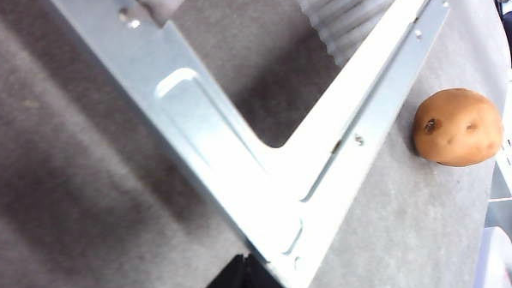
Depth aside, aligning with the brown potato located at (457, 128) needs a move of 6.3 inches to the right and 0.4 inches up.
The along-axis distance from the fingertips to the brown potato located at (457, 128) works out to 7.5 inches.
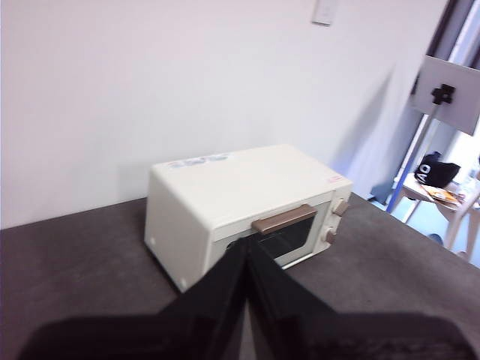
The along-axis distance from the fingertips to the beige handle located at (267, 225) works out to 14.9 inches.
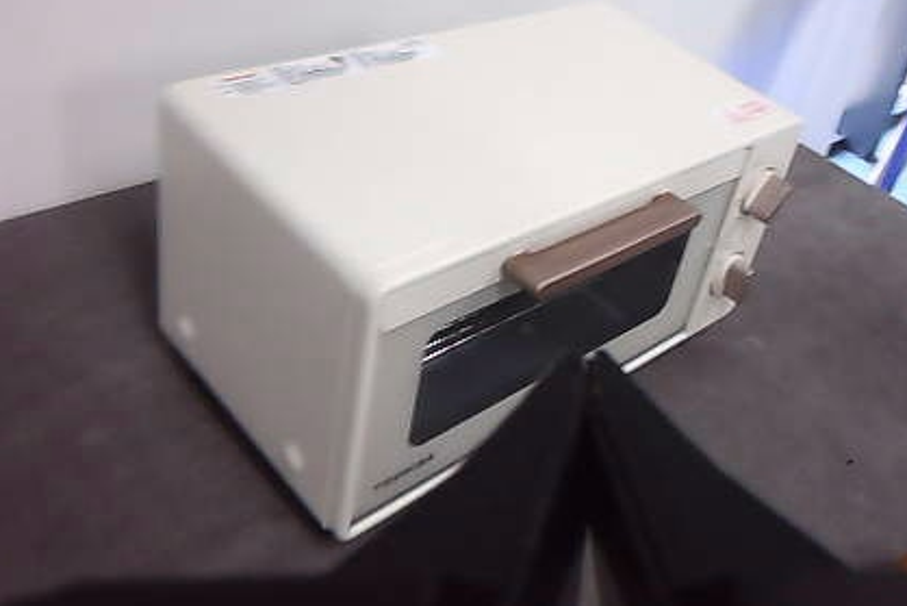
The along-axis distance from the fingertips to the beige handle located at (552, 270) works out to 13.8 inches.
